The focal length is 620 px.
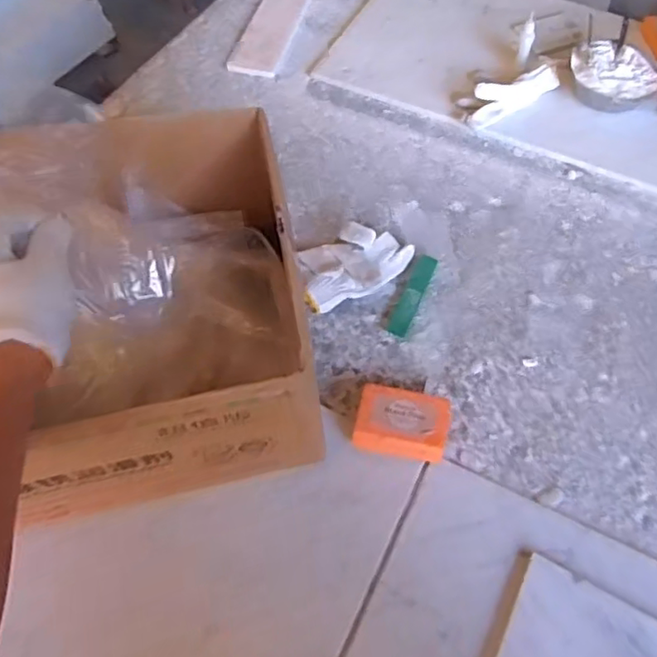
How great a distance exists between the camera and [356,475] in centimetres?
62.8

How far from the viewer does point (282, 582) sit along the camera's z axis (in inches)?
23.62

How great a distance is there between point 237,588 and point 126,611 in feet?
0.304

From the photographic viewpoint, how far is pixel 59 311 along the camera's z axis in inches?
18.28

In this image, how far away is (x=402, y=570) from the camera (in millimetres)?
596

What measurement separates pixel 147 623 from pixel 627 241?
676 mm

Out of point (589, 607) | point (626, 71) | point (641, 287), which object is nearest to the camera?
point (589, 607)

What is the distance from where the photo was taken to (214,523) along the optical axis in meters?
0.616

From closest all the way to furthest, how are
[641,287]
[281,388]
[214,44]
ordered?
[281,388] < [641,287] < [214,44]

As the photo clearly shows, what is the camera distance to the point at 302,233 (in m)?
0.806

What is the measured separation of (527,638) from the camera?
0.555 m

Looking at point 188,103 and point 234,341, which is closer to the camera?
point 234,341

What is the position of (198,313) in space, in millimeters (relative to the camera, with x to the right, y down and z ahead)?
(-118, -19, 623)

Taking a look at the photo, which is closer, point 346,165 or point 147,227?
point 147,227

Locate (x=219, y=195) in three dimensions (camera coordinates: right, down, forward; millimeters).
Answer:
(-105, -140, 640)

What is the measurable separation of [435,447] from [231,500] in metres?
0.197

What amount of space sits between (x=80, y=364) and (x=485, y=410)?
1.337ft

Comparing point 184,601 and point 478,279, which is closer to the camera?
point 184,601

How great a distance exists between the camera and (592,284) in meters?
0.739

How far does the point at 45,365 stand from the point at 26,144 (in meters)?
0.253

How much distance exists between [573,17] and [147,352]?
886mm

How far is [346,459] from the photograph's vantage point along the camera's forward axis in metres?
0.634

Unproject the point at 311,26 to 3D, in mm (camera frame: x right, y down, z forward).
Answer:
(-25, -518, 1010)
